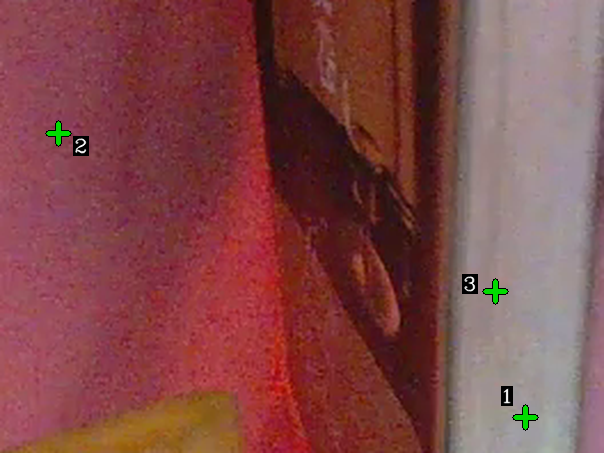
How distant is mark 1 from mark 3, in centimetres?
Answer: 1.9 centimetres
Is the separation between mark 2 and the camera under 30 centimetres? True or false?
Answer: True
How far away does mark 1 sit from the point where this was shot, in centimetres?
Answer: 11.9 centimetres
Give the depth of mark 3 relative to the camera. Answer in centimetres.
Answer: 11.1 centimetres
